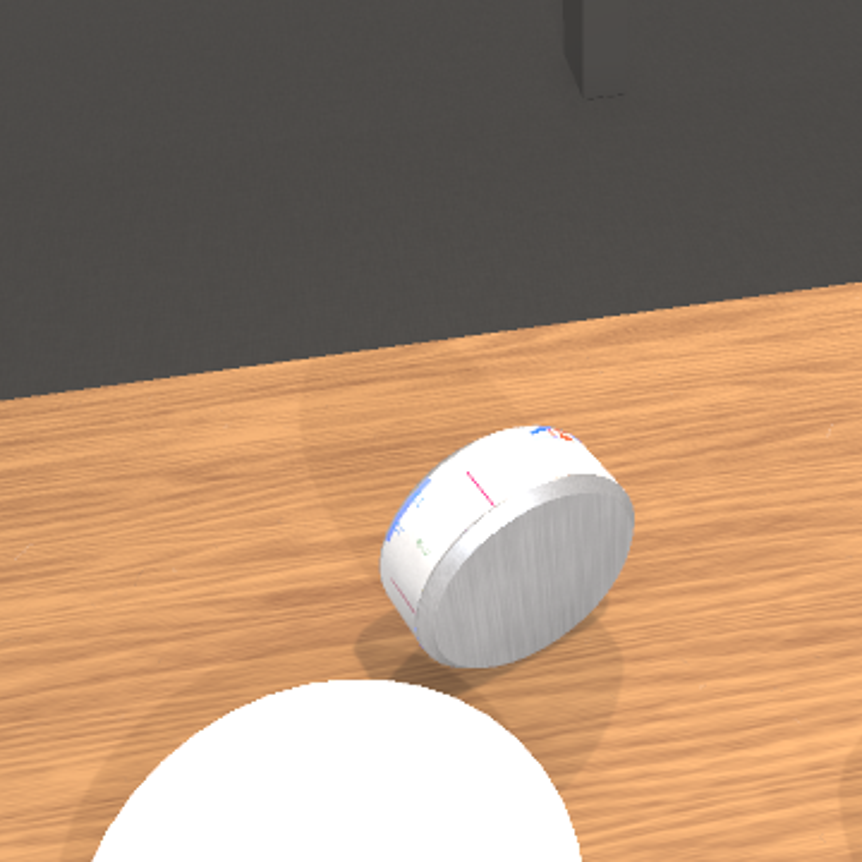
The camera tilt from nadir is 45°.
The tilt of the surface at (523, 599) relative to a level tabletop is 90°.
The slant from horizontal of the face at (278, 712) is 21°.
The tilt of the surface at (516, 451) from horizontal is 9°.
